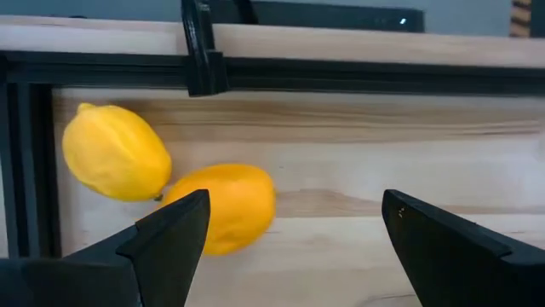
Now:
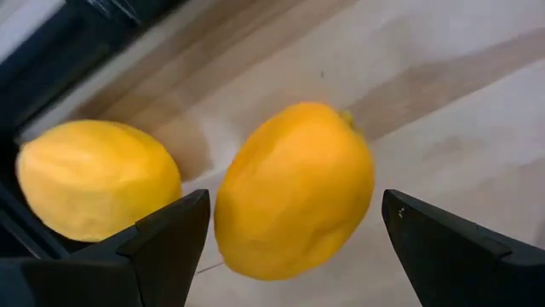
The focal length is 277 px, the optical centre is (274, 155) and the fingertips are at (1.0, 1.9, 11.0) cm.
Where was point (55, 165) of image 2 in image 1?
[113, 130]
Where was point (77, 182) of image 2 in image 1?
[122, 148]
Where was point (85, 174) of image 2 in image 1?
[128, 146]
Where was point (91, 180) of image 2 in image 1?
[130, 151]
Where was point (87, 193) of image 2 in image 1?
[121, 156]
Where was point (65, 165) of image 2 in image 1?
[118, 133]
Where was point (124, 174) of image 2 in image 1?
[148, 158]
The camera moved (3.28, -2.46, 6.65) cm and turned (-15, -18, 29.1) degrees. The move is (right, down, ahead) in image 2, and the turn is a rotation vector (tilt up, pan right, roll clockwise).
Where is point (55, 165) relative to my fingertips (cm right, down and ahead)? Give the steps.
Same point in image 1: (113, 130)
Lens distortion: small
Without the rotation = (113, 130) rotated by (15, 18, -29.1) degrees = (199, 119)
Parallax in x = 199 − 55 = 144 px
Pixels from centre = 199 − 274 = -75 px
Depth = (focal length × move right − pixels from centre × move ahead) / parallax = (277 × 3.28 − (-75) × 6.65) / 144 = (908.56 − (-498.75)) / 144 = 1407.31 / 144 = 9.8 cm
Right of the camera = (x − centre x) × depth / focal length = (55 − 274) × 9.8 / 277 = -7.7 cm
Down from the camera = (y − centre y) × depth / focal length = (165 − 155) × 9.8 / 277 = 0.4 cm
From the fingertips = (right, down, depth) − fingertips = (-7.7, 0.4, 9.8) − (1.0, 1.9, 11.0) = (-8.7, -1.5, -1.2) cm
Between the fingers? no
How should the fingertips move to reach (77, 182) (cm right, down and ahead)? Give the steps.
Same point in image 1: (122, 148)
Lens distortion: small
Without the rotation = (122, 148) rotated by (15, 18, -29.1) degrees = (214, 129)
Parallax in x = 214 − 77 = 137 px
Pixels from centre = 214 − 274 = -60 px
Depth = (focal length × move right − pixels from centre × move ahead) / parallax = (277 × 3.28 − (-60) × 6.65) / 137 = (908.56 − (-399)) / 137 = 1307.56 / 137 = 9.5 cm
Right of the camera = (x − centre x) × depth / focal length = (77 − 274) × 9.5 / 277 = -6.8 cm
Down from the camera = (y − centre y) × depth / focal length = (182 − 155) × 9.5 / 277 = 0.9 cm
From the fingertips = (right, down, depth) − fingertips = (-6.8, 0.9, 9.5) − (1.0, 1.9, 11.0) = (-7.8, -1.0, -1.5) cm
Between the fingers? no
